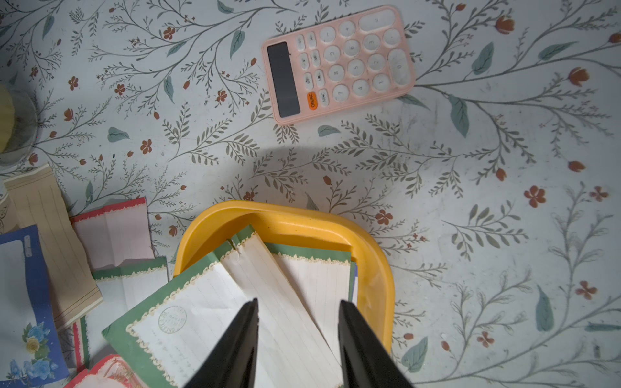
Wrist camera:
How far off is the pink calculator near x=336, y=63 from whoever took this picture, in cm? 21.5 centimetres, roughly.
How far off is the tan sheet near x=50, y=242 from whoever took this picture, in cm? 25.6 centimetres, roughly.
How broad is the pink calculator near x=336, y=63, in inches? Just about 3.4 inches.
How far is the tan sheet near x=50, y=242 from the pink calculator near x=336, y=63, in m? roughly 0.375 metres
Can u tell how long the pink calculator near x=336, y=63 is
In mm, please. It comes to about 141 millimetres.
